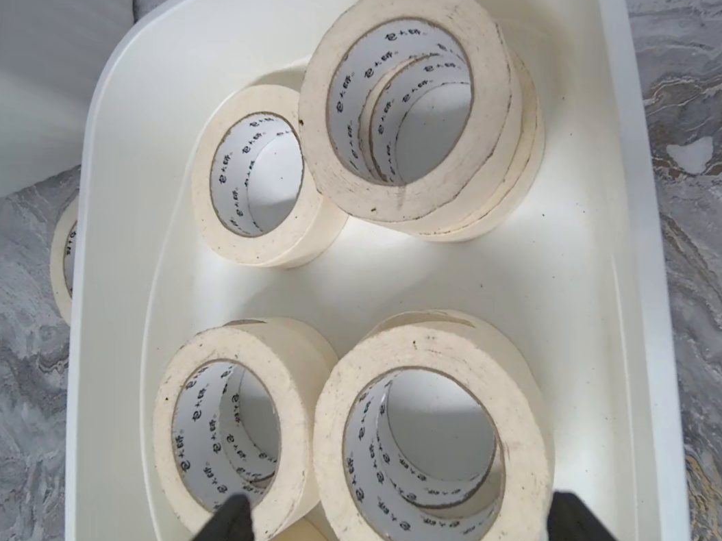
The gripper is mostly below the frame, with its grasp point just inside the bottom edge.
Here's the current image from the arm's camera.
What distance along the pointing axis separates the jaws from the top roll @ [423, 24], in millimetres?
199 millimetres
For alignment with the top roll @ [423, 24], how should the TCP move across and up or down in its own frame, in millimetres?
right 7 millimetres, up 83 millimetres
